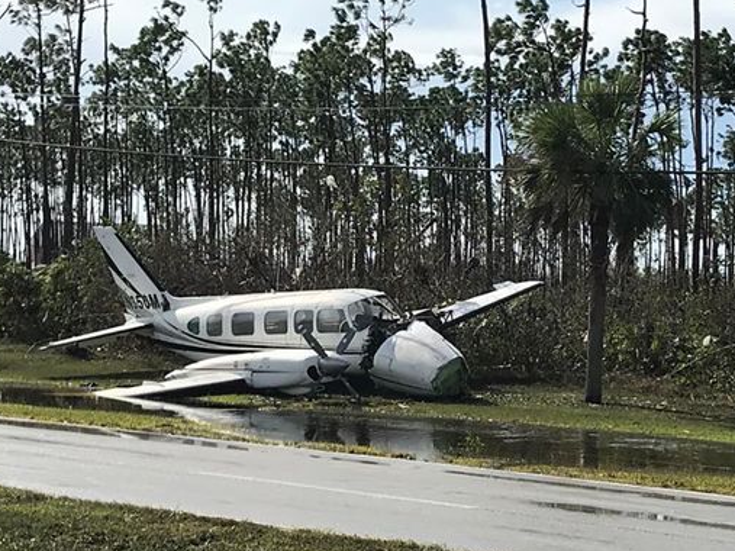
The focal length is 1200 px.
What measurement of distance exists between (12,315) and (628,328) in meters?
22.8

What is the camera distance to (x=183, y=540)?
1032cm

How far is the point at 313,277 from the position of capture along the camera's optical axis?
1686 inches

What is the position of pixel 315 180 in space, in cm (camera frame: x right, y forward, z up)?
(-242, 5573, 440)

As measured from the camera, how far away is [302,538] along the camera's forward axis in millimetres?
10520

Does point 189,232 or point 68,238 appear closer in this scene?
point 189,232

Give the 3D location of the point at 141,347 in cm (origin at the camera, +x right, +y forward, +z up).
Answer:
(-760, 4047, -241)

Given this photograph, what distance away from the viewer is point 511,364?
34216mm

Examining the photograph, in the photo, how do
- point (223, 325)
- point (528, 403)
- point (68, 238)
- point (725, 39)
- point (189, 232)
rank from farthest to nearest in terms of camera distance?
1. point (68, 238)
2. point (725, 39)
3. point (189, 232)
4. point (223, 325)
5. point (528, 403)

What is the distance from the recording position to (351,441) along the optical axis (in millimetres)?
20507

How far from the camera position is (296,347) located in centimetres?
3156

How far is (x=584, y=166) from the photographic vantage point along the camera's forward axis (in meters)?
26.8

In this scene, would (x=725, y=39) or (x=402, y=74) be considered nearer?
(x=725, y=39)

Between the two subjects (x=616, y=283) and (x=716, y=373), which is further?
(x=616, y=283)

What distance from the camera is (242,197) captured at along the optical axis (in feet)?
243

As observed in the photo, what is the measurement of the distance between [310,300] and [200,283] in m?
12.6

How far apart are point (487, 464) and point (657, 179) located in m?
12.7

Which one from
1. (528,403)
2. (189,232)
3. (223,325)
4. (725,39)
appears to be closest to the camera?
(528,403)

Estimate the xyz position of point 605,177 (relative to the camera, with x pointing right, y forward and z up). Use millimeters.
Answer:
(5333, 26925, 2195)

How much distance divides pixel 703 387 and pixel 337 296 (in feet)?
31.2

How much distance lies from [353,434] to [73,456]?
19.9ft

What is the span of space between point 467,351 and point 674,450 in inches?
593

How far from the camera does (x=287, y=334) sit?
104 feet
